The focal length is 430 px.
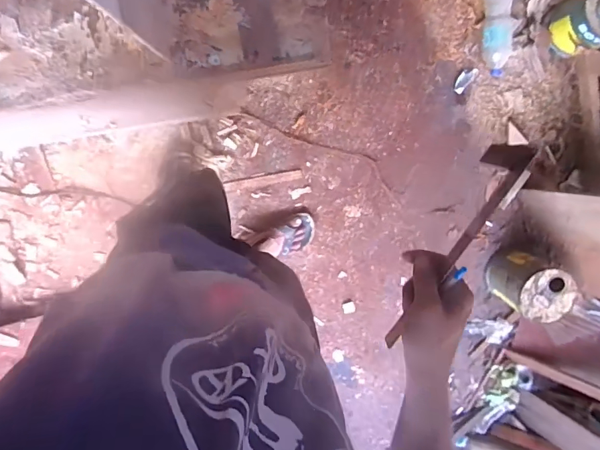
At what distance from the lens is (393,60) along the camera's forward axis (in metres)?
1.265

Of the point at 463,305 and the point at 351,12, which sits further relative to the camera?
the point at 351,12

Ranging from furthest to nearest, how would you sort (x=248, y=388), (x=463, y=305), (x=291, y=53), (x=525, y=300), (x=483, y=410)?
1. (x=483, y=410)
2. (x=525, y=300)
3. (x=291, y=53)
4. (x=463, y=305)
5. (x=248, y=388)

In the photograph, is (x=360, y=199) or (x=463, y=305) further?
(x=360, y=199)

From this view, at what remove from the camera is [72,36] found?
464mm

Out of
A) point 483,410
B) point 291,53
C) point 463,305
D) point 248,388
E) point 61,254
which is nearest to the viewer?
point 248,388

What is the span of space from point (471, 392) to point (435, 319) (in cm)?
127.3

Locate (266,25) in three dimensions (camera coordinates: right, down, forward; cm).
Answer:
(-4.0, -23.5, 49.5)

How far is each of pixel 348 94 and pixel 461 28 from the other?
0.387 m

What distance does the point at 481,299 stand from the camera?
1459 mm

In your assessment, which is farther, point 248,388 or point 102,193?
point 102,193

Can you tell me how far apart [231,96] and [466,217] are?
2.661ft

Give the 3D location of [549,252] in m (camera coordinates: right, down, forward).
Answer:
(0.762, 0.081, 1.315)

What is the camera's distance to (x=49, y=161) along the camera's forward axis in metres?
1.260

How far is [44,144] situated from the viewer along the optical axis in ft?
4.099

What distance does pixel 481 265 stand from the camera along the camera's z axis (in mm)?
1397

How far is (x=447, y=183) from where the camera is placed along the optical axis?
4.409 ft

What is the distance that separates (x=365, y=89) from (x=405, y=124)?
16.3cm

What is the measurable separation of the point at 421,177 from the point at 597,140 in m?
0.492

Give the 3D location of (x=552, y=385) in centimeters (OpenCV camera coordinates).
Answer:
(80.2, 50.8, 138.2)

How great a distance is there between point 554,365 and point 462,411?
0.346 metres

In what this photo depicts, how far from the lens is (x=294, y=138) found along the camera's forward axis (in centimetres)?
130.5

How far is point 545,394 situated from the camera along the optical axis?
1396 millimetres
